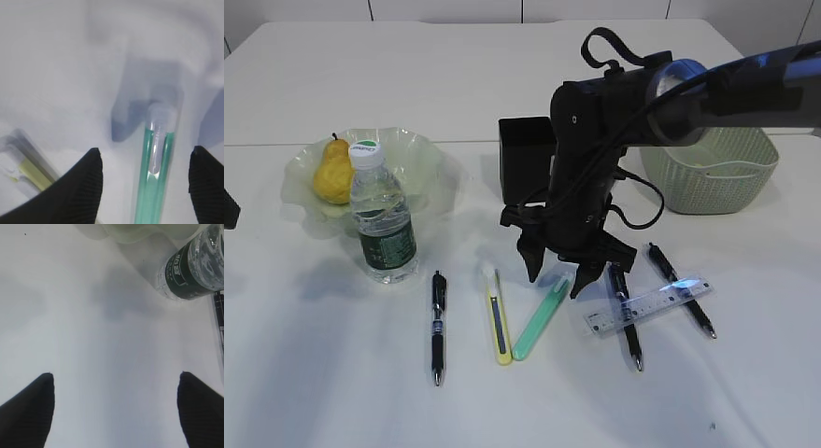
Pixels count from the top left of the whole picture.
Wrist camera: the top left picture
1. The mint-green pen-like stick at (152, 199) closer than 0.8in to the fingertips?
nope
